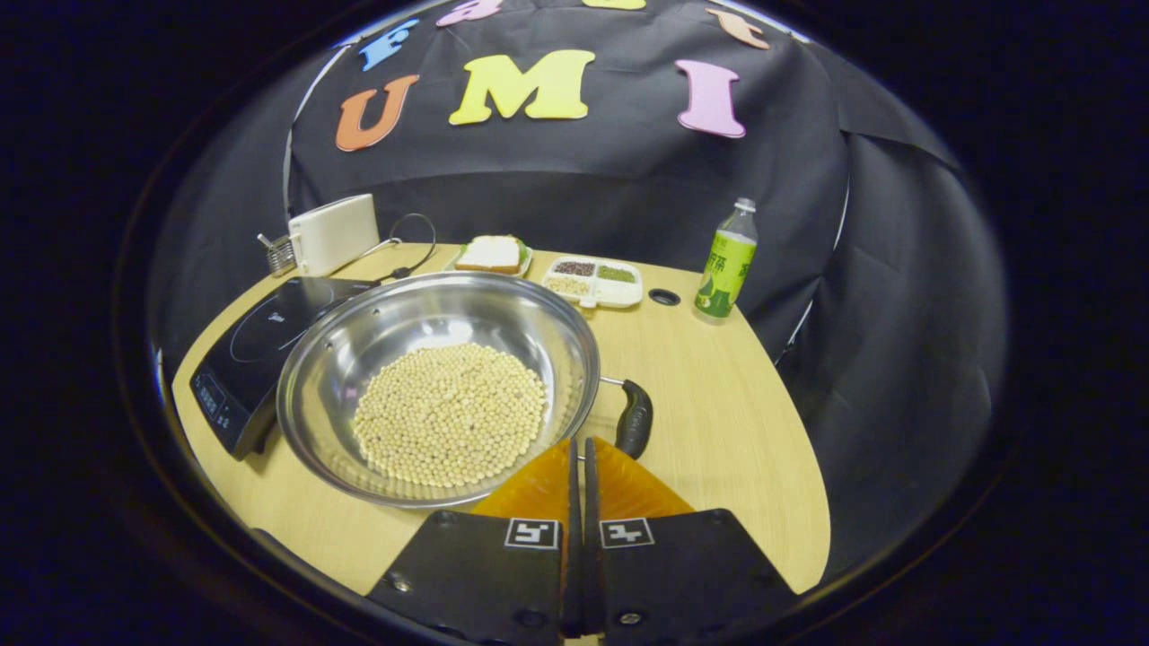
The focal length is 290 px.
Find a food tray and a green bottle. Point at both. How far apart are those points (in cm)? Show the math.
Food tray: pixel (608, 292), depth ≈ 44.4 cm
Green bottle: pixel (736, 236), depth ≈ 32.8 cm
Offset across the image ≈ 18.3 cm
Depth offset = 44.4 - 32.8 = 11.6 cm
Straight-line distance = √(offset across the image² + depth offset²) = √(18.3² + 11.6²) = 21.7 cm
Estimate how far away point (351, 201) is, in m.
0.44
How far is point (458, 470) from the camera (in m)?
0.18
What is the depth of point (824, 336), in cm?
59.7
